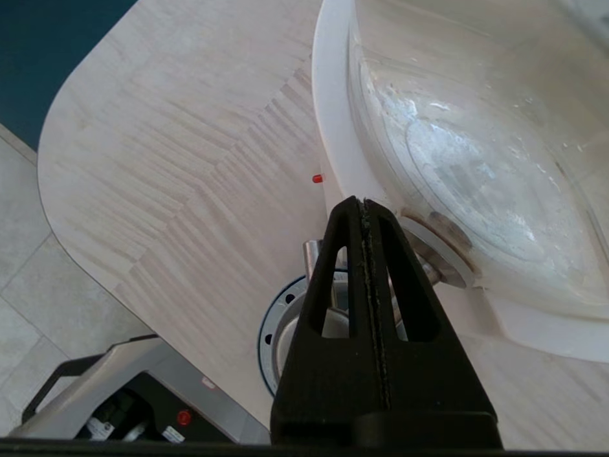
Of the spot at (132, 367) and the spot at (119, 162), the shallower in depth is the spot at (119, 162).
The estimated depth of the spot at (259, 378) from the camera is 361 mm.
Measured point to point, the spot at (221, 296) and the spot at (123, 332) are 916 mm apart.
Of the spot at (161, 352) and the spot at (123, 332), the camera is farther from the spot at (123, 332).
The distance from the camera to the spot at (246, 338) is 369 mm.
